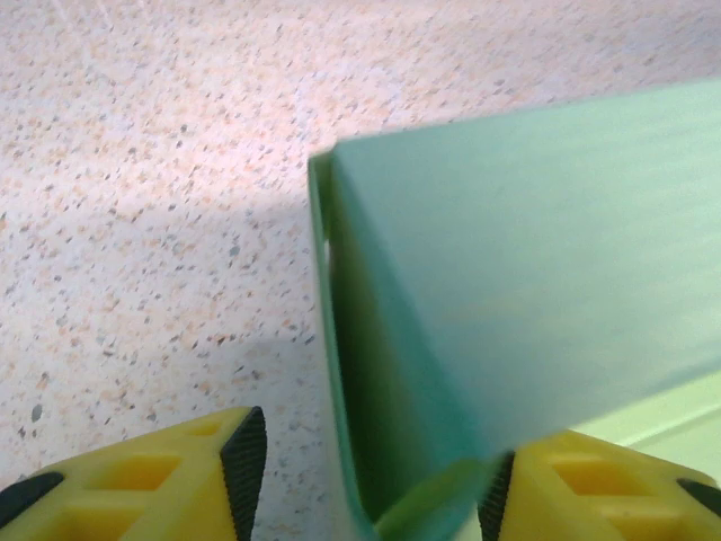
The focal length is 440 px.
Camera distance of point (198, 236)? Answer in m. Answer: Roughly 0.182m
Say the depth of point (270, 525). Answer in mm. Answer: Roughly 125mm
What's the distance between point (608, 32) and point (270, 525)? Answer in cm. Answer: Roughly 32.0cm
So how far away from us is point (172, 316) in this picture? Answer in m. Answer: Roughly 0.162m
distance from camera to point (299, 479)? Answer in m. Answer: Roughly 0.132m
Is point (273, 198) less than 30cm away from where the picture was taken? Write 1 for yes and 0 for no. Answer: 1
